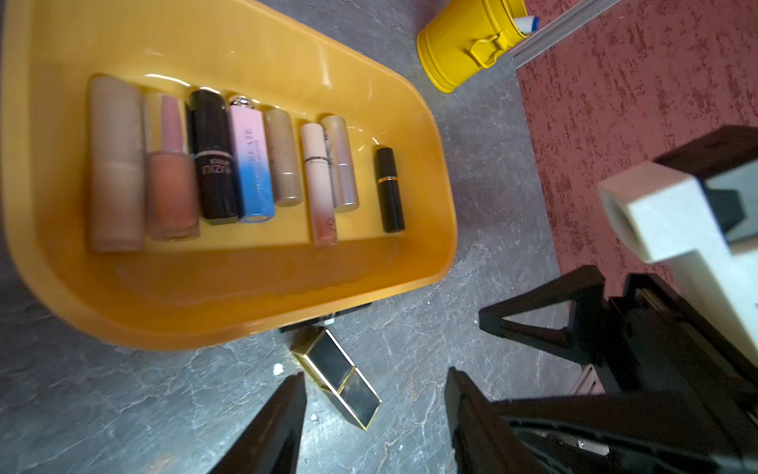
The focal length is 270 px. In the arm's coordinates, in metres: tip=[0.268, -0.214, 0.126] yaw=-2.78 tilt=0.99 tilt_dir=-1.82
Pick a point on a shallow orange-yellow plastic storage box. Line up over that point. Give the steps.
Shallow orange-yellow plastic storage box: at (246, 280)
Where the gripper would land: (264, 355)
Error right in the picture ~ -0.019 m
Error up in the picture ~ 0.045 m
Picture right, in the arm's axes = (cos(yaw), sin(yaw)) = (cos(-2.78), sin(-2.78)) = (-0.935, -0.354)
Picture up, in the arm's axes = (-sin(yaw), cos(yaw)) = (0.354, -0.935)
Move = error right * picture right + error up * picture up = -0.019 * (-0.935, -0.354) + 0.045 * (0.354, -0.935) = (0.034, -0.035) m
Goal = tip + move = (0.268, -0.214) + (0.034, -0.035) = (0.302, -0.249) m
Distance to move = sqrt(0.034**2 + (-0.035)**2) = 0.049 m
Already lined up (within 0.02 m)? 0.049 >= 0.02, so no
